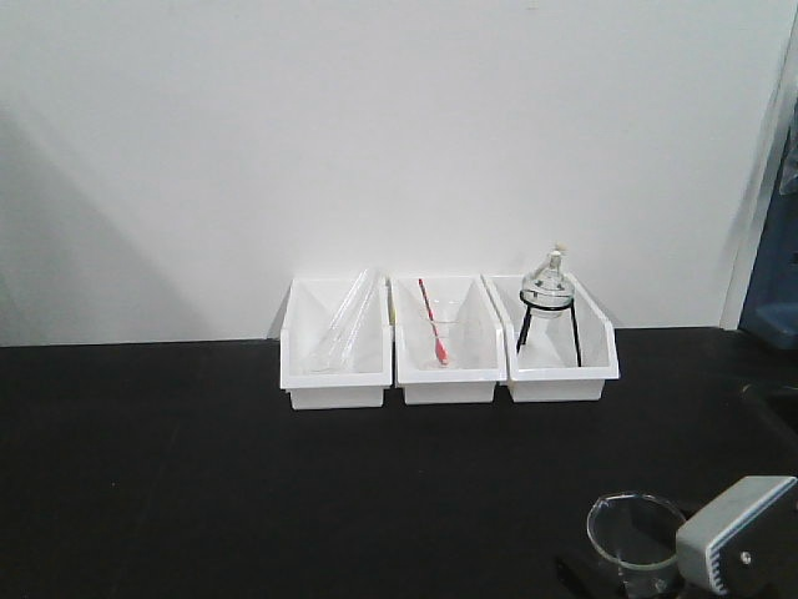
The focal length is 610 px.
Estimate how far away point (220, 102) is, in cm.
91.0
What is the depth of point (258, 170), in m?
0.95
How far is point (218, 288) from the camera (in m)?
1.02
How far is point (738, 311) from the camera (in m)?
1.09
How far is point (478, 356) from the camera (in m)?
1.00
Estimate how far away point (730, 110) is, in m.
0.96
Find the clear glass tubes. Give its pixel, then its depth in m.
(332, 348), 0.997 m
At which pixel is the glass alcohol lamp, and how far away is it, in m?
(549, 278), 0.904 m
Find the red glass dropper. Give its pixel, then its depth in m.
(440, 351), 0.985 m
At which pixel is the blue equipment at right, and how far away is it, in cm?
(769, 311), 105.8 cm
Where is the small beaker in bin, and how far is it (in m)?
(447, 335), 1.013 m
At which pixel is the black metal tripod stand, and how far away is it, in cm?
(528, 308), 103.6 cm
